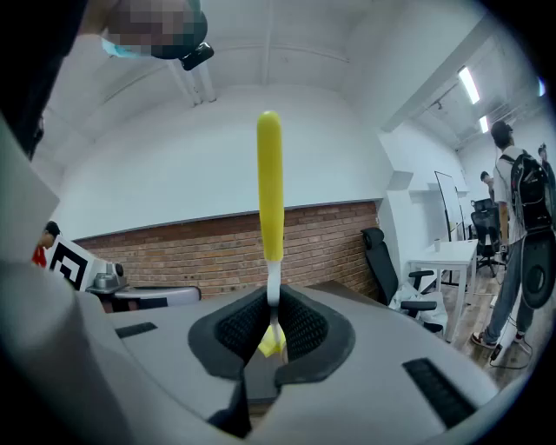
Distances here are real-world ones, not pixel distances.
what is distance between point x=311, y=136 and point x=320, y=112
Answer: 42.6 cm
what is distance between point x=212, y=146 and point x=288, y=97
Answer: 103.8 cm
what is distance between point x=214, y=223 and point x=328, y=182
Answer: 101.4 cm
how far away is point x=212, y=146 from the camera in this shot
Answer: 98.3 cm
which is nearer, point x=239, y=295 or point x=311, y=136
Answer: Point x=239, y=295
